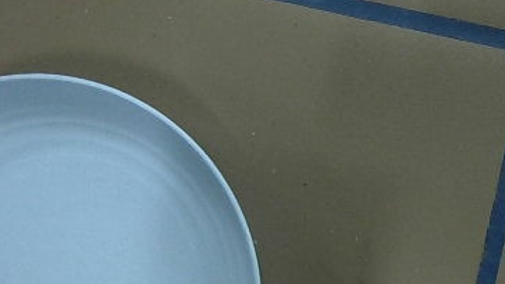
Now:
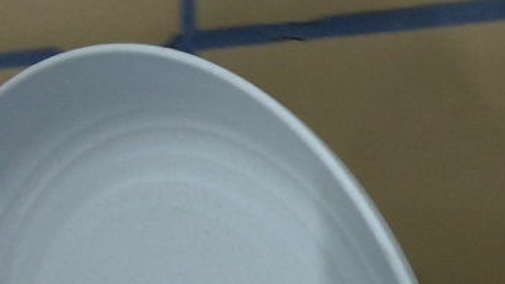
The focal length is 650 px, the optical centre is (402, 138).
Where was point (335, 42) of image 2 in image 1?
out of view
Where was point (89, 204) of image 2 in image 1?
out of view
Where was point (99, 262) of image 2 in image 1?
out of view
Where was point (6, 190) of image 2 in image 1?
out of view
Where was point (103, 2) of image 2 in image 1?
out of view
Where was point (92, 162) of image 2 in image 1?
out of view
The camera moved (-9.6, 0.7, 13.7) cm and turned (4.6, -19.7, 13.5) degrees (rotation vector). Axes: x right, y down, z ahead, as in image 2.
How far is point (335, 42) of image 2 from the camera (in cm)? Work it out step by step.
Match in image 1: out of view, so can't triangulate
Depth ≈ 28.2 cm
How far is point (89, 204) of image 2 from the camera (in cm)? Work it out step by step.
Match in image 1: out of view, so can't triangulate
Depth ≈ 21.8 cm
